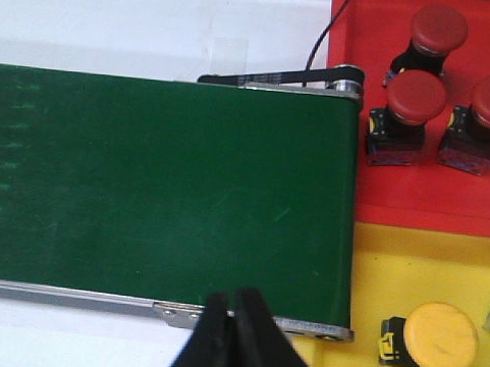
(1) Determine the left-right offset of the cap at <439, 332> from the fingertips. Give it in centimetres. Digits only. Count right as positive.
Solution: 10.7
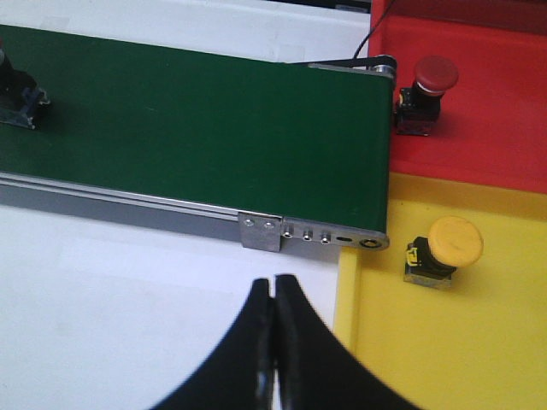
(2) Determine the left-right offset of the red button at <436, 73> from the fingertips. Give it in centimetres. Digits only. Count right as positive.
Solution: 13.8
